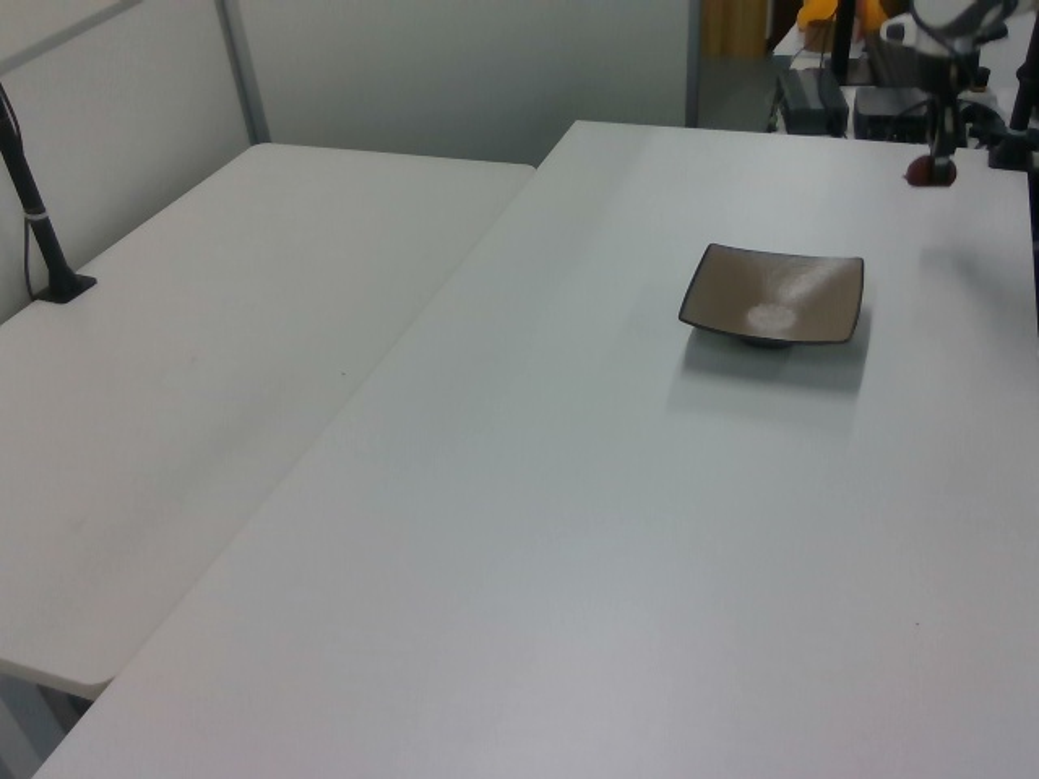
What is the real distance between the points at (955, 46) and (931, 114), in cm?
10.0
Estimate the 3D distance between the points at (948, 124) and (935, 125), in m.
0.034
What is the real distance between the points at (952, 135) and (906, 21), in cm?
15.6
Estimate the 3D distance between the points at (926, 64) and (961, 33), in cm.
15.8
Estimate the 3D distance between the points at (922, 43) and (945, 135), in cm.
12.0
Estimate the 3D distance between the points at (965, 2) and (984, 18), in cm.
3.9
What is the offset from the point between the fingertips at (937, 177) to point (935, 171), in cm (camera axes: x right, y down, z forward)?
-1.3, -0.4, -2.4
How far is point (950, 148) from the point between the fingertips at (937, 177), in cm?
7.8
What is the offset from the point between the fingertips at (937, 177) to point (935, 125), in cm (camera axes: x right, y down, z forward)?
-2.9, -5.5, -6.4
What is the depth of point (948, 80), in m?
1.260
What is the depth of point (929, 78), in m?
1.272
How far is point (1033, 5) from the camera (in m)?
1.134
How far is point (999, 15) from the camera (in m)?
1.113
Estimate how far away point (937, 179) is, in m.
1.357
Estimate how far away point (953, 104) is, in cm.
127.7
